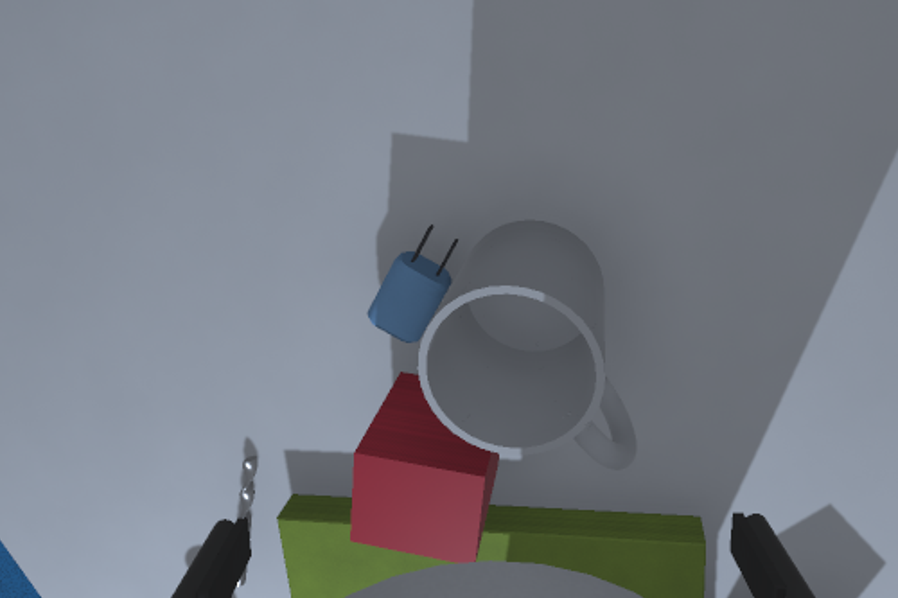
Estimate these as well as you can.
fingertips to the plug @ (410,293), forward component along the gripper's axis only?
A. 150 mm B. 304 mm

A.

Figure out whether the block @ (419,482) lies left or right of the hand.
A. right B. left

B.

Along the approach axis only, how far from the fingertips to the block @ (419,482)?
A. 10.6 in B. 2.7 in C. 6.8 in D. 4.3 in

D.

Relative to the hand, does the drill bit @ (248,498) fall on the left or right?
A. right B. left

B.

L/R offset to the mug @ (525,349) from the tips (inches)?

0.7 in to the right

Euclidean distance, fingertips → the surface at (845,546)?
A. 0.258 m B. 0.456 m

A.

